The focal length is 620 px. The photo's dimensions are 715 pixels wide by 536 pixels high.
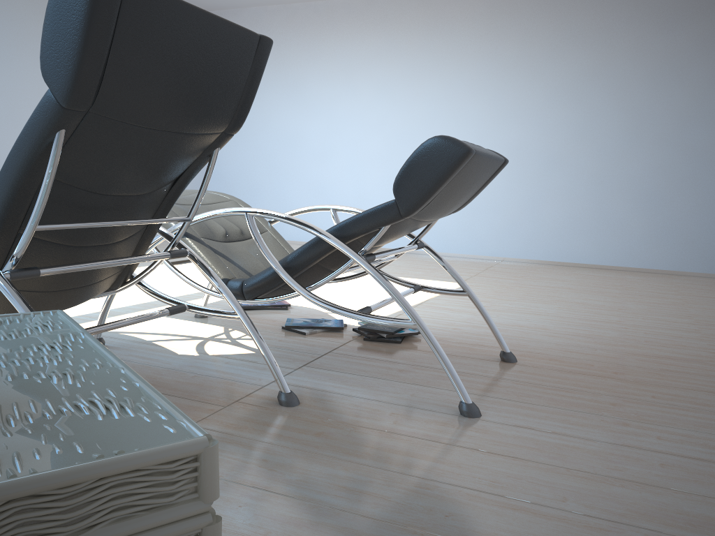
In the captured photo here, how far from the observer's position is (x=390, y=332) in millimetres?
3061

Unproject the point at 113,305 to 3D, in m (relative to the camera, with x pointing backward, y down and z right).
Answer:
(-3.74, 0.23, -1.47)

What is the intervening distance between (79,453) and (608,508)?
136 centimetres

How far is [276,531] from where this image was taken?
4.53 feet

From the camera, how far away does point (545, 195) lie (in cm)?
661

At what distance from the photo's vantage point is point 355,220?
2.27 meters

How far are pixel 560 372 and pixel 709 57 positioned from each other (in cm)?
472

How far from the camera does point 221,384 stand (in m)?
2.36

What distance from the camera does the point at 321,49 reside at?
745 cm

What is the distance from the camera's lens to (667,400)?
7.75ft

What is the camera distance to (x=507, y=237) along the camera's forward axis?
22.4 ft

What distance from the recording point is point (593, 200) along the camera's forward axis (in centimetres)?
642

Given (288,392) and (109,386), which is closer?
(109,386)

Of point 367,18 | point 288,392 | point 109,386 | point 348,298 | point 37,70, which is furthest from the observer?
point 367,18

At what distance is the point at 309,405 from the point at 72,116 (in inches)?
47.3

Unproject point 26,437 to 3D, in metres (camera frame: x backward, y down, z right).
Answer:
(-0.62, 0.17, -0.33)

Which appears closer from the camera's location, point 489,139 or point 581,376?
point 581,376

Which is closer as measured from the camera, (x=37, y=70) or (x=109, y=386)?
(x=109, y=386)

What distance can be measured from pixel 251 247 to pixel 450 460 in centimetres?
154

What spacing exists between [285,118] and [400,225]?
18.9 feet

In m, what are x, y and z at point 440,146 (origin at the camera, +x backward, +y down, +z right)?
(-2.09, -0.41, 0.28)

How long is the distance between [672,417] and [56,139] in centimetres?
214

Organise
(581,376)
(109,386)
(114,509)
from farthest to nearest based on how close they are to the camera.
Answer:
(581,376), (109,386), (114,509)
